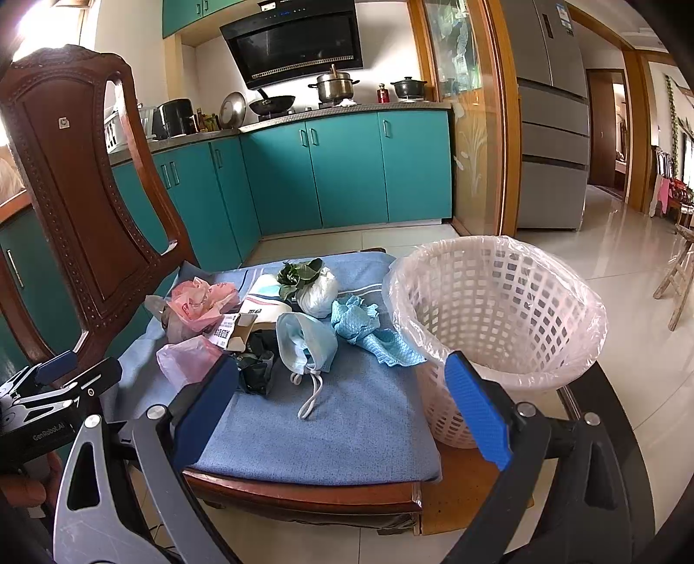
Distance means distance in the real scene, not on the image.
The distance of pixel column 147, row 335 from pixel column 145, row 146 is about 14 inches.
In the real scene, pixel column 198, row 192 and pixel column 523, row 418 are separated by 50 inches, point to point.
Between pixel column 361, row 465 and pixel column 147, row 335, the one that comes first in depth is pixel column 361, row 465.
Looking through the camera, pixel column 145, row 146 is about 15 inches away.
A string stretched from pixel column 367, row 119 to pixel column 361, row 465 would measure 62 inches.
